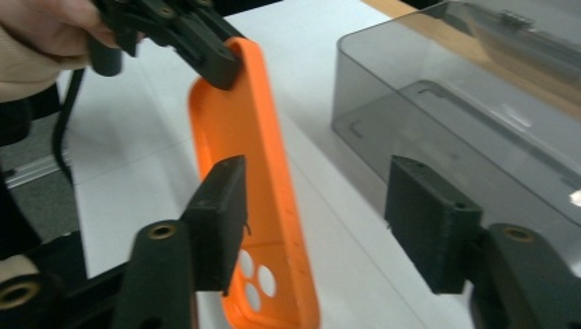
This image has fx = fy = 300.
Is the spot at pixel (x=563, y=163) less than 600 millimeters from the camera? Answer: yes
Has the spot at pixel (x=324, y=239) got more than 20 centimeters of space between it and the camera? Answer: yes
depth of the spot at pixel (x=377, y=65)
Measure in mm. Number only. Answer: 318
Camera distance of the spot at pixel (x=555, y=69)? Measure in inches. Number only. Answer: 11.2
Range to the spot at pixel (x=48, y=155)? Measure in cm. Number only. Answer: 120.1
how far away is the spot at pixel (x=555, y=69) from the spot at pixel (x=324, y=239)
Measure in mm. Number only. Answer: 276
